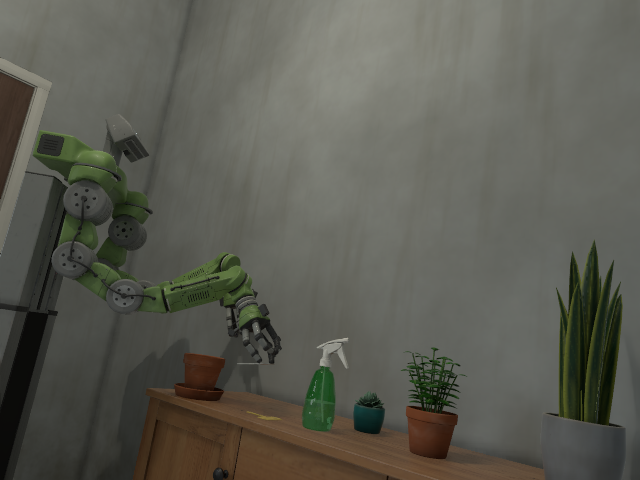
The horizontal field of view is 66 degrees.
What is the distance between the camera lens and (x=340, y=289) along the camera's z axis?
168.0cm

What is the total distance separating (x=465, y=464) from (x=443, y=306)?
471 millimetres

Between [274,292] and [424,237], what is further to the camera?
[274,292]

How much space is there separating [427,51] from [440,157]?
422 millimetres

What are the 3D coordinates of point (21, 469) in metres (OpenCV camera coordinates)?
(-1.335, 1.026, 2.193)

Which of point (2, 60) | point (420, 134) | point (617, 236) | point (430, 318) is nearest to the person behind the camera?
point (617, 236)

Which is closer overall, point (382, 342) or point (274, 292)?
point (382, 342)

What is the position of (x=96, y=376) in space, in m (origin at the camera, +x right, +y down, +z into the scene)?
(-1.121, 0.685, 2.460)

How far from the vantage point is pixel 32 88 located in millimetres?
2281

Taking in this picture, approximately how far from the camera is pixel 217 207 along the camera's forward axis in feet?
7.39

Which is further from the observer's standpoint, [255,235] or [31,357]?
[255,235]

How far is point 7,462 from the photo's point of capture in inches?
58.51

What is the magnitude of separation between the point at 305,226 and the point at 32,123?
1.42 metres

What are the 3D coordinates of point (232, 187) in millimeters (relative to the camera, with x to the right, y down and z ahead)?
(-396, -238, 2222)

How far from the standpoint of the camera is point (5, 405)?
4.651ft

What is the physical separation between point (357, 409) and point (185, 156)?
1.73m

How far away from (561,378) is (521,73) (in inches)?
35.64

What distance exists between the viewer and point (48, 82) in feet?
7.61

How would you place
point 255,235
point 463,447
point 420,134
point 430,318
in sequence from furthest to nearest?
point 255,235, point 420,134, point 430,318, point 463,447

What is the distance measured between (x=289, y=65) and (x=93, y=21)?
1.11 meters

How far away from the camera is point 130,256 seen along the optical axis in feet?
8.58

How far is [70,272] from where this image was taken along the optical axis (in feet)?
4.32

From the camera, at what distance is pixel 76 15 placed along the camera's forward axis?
2.43 meters
